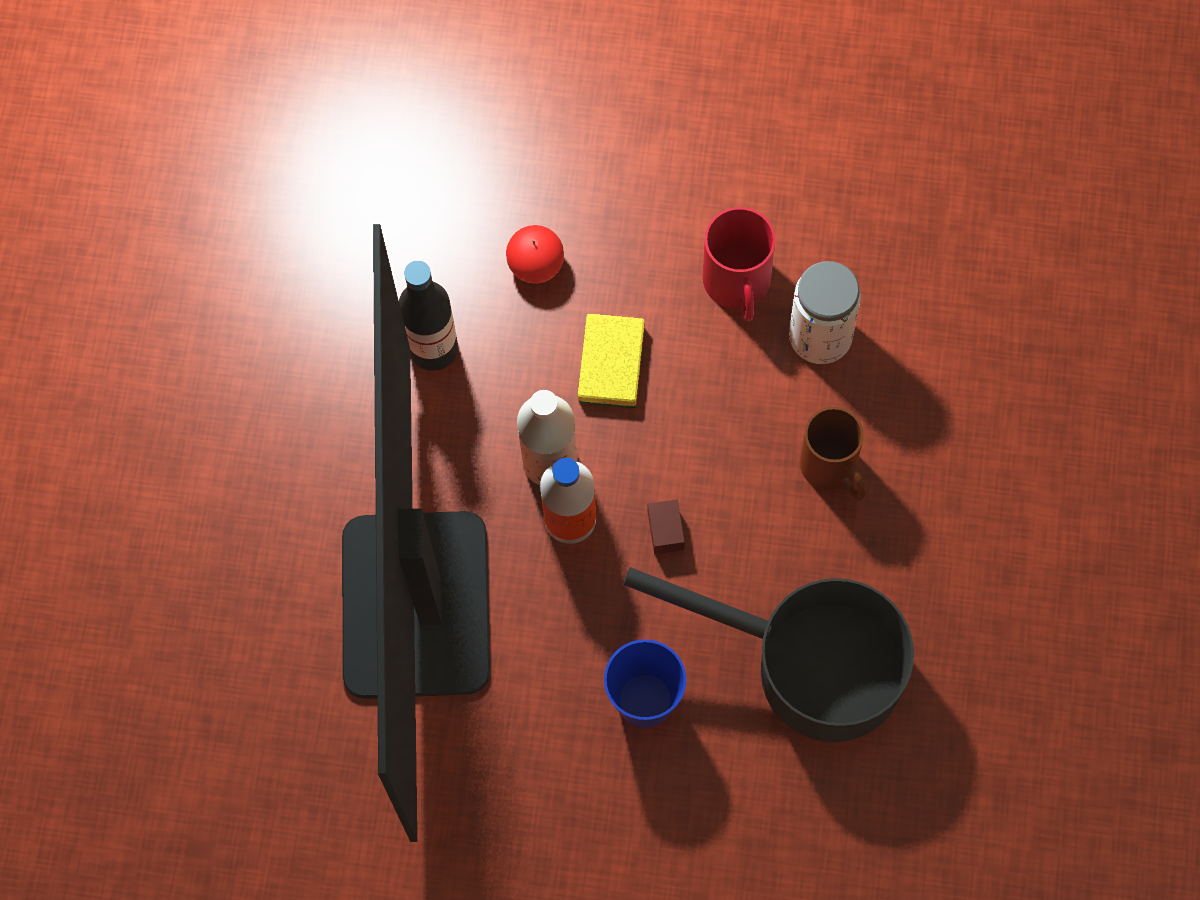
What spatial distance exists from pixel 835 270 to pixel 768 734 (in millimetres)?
539

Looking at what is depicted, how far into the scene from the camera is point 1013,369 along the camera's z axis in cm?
307.0

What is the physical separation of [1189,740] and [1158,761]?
0.04 metres

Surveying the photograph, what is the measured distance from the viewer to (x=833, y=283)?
2.95m

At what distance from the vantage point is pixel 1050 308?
3.10 meters

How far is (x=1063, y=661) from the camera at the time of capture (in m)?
2.95

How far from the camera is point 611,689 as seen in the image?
9.454 feet

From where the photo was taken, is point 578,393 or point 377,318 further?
point 578,393

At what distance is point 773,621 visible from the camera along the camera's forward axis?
289.9 cm

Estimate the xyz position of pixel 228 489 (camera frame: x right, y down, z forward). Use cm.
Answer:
(-44.1, 4.7, 303.7)

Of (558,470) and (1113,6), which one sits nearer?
(558,470)

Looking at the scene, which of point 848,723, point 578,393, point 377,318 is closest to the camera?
point 377,318

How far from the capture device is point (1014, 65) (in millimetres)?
3203

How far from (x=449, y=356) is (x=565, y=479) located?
0.30 meters

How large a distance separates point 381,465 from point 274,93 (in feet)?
2.62

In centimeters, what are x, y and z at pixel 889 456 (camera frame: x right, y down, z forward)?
(34.4, 0.8, 303.7)

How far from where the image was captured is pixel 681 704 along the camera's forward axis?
294.3 centimetres
